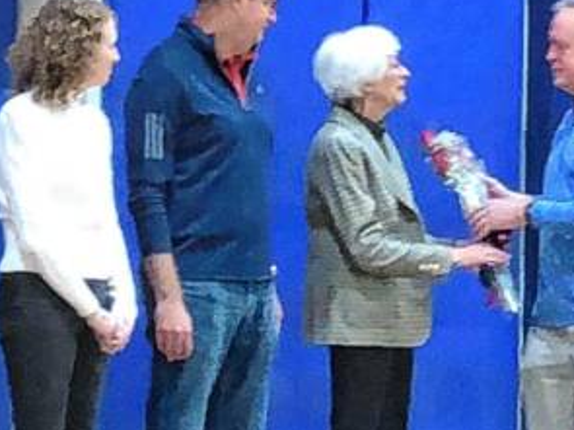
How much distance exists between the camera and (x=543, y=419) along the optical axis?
7776mm

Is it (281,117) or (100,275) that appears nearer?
(100,275)

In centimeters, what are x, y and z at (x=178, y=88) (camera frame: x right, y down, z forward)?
(-28, -33, 728)

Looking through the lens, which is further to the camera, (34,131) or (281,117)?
(281,117)

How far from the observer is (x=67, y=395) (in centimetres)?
695

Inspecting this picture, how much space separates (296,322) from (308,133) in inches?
23.3

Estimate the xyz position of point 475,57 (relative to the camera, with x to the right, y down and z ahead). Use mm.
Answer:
(615, -514, 9117)

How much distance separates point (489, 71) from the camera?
9.15m

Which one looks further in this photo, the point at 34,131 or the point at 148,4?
the point at 148,4

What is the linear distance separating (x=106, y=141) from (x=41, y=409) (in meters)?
0.69

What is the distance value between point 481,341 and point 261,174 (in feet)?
6.40

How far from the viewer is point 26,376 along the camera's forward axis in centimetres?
688

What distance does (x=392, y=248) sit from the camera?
7558 millimetres

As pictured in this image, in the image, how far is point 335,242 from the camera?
765cm

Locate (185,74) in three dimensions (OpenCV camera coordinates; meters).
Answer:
(-0.26, -0.36, 7.32)

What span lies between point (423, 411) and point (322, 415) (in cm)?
38

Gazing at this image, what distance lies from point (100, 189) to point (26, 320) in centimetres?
37

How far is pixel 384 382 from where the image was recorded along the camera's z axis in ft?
25.3

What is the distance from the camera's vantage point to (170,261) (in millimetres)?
7153

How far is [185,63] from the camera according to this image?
7345mm

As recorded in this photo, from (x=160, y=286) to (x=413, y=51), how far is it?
6.91ft
